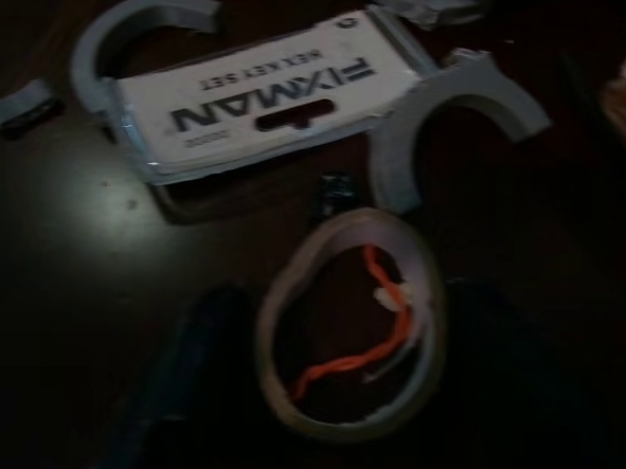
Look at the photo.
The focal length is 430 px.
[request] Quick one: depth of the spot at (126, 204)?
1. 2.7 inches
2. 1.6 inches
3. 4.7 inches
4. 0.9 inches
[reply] 3
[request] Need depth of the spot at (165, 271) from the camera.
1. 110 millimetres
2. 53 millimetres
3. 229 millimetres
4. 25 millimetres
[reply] 1
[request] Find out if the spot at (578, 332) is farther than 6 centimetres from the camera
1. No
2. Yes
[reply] 2
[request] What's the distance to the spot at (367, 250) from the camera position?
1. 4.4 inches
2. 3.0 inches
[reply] 1
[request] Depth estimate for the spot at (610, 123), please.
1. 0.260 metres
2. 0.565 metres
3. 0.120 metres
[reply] 3
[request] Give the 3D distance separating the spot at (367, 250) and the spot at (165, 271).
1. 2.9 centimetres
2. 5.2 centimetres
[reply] 2
